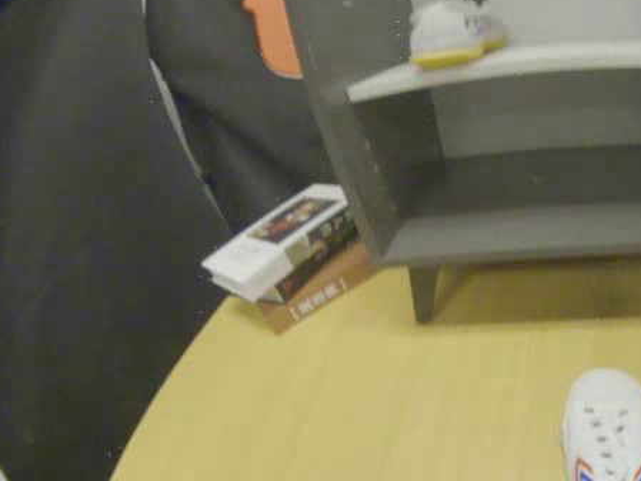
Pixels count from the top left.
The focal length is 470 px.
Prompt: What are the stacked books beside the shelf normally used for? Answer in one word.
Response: Reading

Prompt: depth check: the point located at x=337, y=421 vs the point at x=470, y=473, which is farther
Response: the point located at x=337, y=421

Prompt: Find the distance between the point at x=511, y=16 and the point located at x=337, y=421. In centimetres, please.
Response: approximately 61.3cm

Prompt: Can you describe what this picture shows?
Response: A grey shelf stands on a yellowish wooden surface with a small stack of books beside it, a white shoe at the lower right, and dark material behind.

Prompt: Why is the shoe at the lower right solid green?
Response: It isn't green; it's mostly white.

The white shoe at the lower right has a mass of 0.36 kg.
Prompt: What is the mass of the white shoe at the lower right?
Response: The white shoe has a mass of 0.36 kg.

